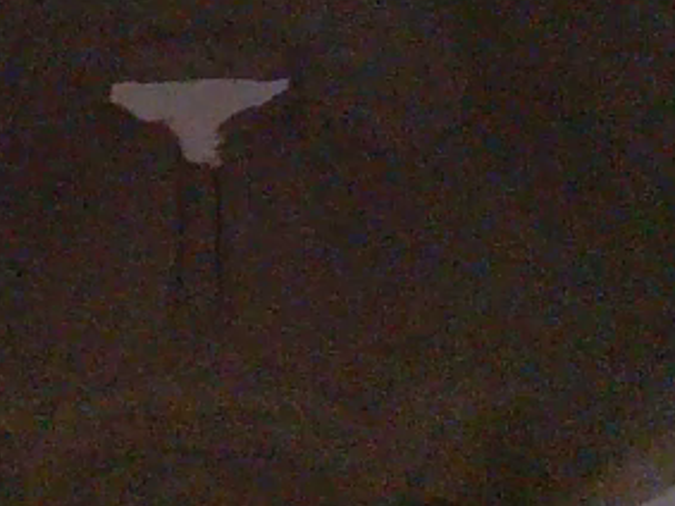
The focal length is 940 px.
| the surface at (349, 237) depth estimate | 9.3 cm |
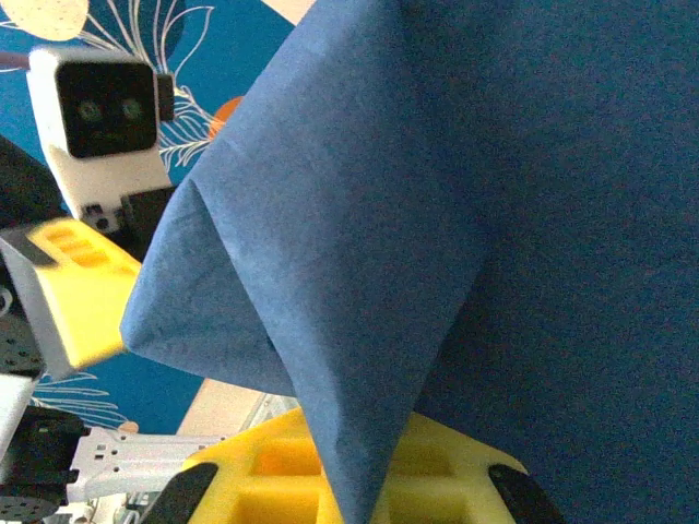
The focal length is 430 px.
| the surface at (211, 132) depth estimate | 66.9 cm |
